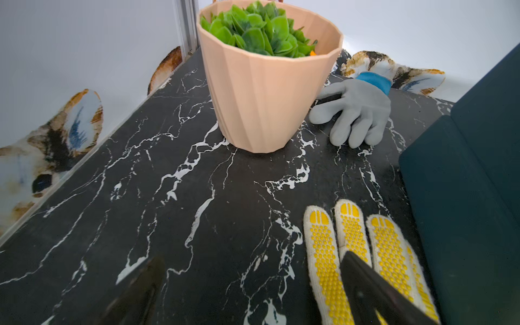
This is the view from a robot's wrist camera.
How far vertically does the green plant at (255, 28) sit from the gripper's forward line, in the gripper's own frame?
up by 4 inches
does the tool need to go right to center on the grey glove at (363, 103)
yes
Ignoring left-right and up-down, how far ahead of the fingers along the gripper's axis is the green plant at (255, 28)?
about 4 inches
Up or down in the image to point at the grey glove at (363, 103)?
up
